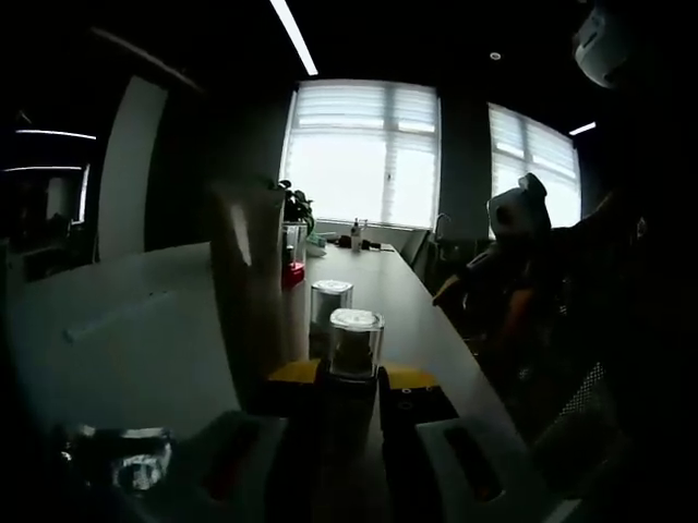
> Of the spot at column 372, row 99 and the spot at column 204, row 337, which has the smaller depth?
The spot at column 204, row 337.
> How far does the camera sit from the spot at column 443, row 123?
212cm.
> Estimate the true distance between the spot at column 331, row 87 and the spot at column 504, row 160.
228cm.
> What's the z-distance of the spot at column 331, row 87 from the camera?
220cm.
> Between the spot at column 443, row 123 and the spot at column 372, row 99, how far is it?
86cm.
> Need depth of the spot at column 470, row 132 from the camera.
211cm.
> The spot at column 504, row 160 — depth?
215cm.
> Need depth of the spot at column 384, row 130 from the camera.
225cm.
